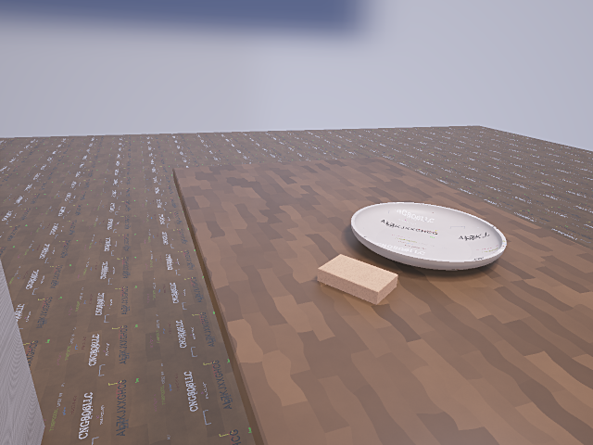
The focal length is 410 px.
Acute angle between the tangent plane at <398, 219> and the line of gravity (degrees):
69 deg
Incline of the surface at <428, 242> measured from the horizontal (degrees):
0 deg
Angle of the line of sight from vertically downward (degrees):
68 deg
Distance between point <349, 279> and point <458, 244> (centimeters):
21 centimetres
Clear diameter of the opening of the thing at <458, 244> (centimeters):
19 centimetres
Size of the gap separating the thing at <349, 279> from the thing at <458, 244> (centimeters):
3 centimetres
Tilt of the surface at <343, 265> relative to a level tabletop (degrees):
0 deg
